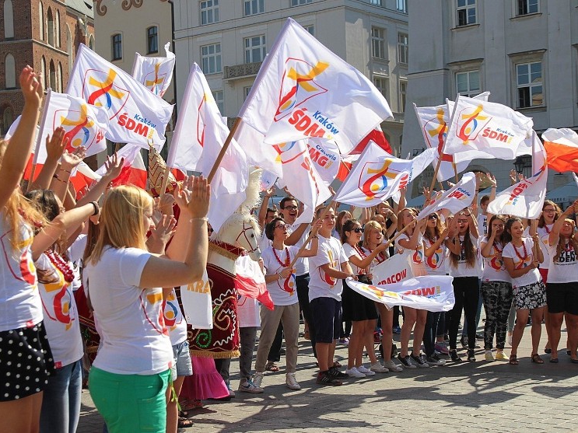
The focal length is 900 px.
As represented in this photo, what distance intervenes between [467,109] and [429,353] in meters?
3.19

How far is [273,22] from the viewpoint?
4799cm

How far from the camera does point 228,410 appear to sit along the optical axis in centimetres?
829

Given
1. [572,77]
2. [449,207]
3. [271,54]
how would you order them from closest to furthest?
[271,54], [449,207], [572,77]

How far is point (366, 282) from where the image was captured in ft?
35.8

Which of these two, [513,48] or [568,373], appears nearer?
[568,373]

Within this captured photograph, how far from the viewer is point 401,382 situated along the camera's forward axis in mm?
9889

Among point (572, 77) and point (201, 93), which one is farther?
point (572, 77)

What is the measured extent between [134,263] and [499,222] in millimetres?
8033

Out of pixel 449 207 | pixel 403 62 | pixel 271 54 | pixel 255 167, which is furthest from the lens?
pixel 403 62

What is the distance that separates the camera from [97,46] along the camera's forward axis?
5778 cm

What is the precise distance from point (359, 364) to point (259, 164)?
10.8ft

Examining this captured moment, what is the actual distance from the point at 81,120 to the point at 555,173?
24.7 meters

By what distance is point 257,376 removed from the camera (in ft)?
30.5

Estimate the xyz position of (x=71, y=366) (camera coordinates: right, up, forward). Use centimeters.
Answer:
(-120, -83, 494)

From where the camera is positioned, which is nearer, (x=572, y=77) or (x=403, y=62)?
(x=572, y=77)

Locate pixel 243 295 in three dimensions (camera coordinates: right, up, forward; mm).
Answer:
(-461, -797, 9011)

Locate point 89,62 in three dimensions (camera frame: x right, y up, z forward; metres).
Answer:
(-2.21, 1.71, 9.92)

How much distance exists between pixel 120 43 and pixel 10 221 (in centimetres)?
5419

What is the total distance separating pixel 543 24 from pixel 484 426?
26858 mm

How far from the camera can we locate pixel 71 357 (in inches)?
194

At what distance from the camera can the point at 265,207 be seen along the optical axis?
1239 centimetres

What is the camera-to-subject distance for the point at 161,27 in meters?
54.5
